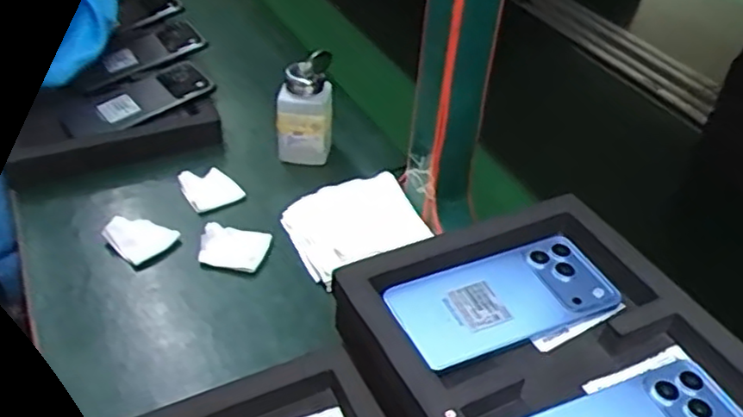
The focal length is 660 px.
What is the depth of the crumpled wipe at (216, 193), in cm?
65.5
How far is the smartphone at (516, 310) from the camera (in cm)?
47.7
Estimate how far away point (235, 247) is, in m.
0.588
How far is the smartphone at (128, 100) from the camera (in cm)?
71.6
